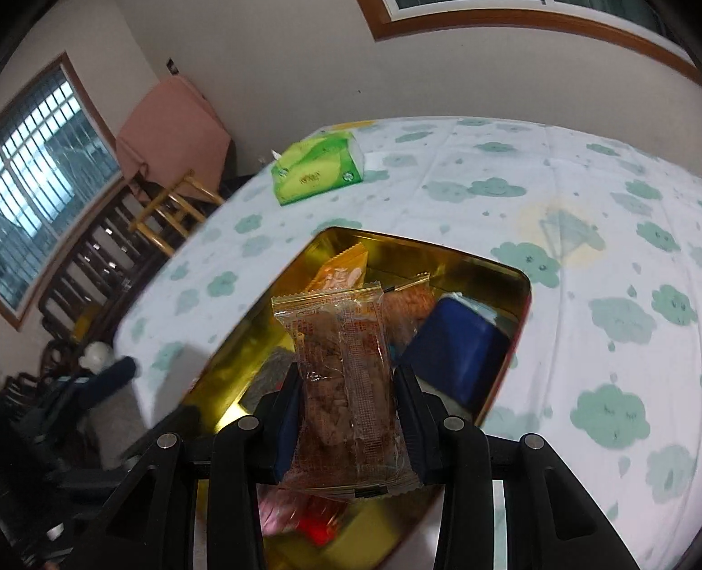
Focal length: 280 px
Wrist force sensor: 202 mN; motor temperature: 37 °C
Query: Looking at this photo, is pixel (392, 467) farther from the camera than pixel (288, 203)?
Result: No.
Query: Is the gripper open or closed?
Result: The gripper is partly open, with its jaws around a clear packet.
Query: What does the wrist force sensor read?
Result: The wrist force sensor reads 202 mN.
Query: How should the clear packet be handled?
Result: Grip gently to avoid crushing it.
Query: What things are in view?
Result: There are wrapped snacks in a gold-coloured tin, a green pack, a cloud-patterned tablecloth, a pink cloth, wooden furniture and windows.
